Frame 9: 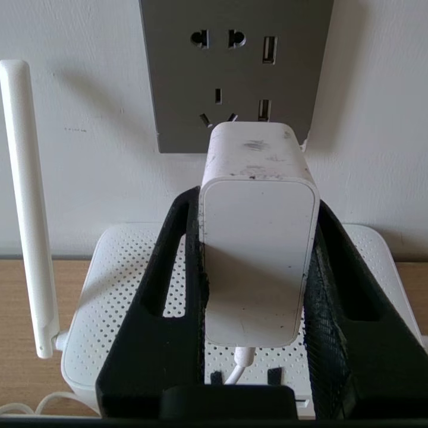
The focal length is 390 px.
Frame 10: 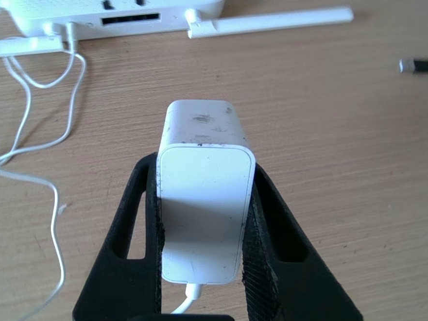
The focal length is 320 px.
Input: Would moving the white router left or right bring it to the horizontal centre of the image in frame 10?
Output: right
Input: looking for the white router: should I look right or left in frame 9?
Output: left
